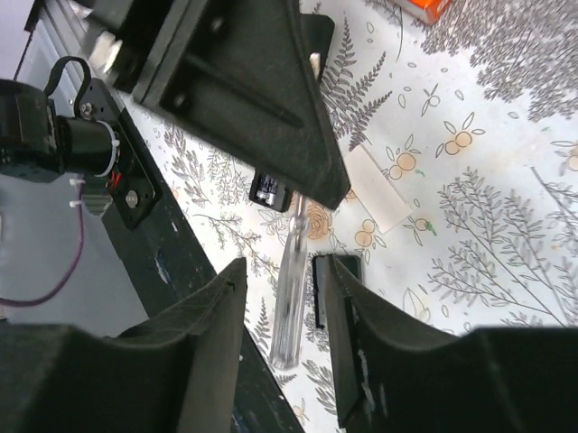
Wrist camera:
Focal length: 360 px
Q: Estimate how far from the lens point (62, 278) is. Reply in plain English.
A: Seen from the camera, point (62, 278) lies at a depth of 508mm.
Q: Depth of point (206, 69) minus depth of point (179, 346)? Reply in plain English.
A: The difference in camera distance, point (206, 69) minus point (179, 346), is 63mm.
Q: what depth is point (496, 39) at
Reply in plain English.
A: Point (496, 39) has a depth from the camera of 205mm.
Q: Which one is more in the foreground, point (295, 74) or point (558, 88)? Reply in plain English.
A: Point (295, 74) and point (558, 88) differ in depth, and the closer of them is point (295, 74).
